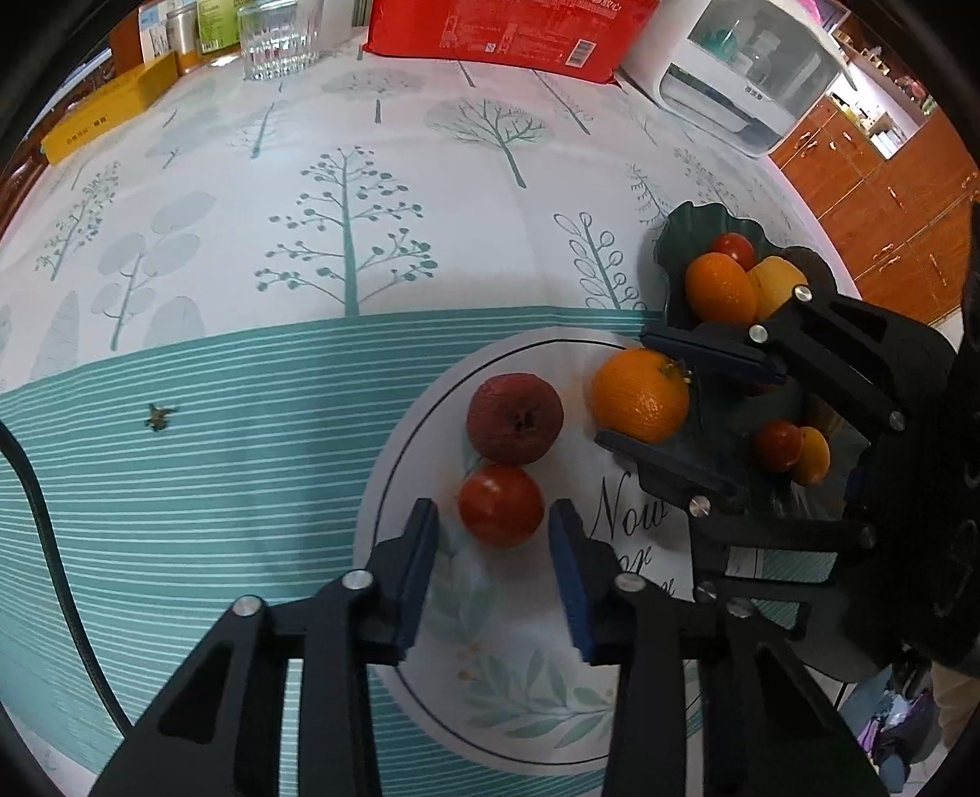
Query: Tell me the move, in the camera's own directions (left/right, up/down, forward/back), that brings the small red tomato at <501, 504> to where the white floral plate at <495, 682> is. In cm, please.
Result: left 0.2, then down 7.1, then back 0.0
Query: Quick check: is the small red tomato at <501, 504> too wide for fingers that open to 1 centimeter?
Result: Yes
